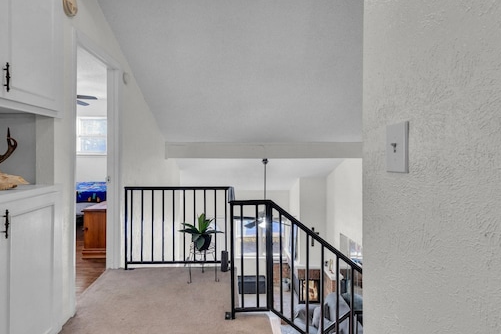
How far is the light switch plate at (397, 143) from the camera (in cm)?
83.8
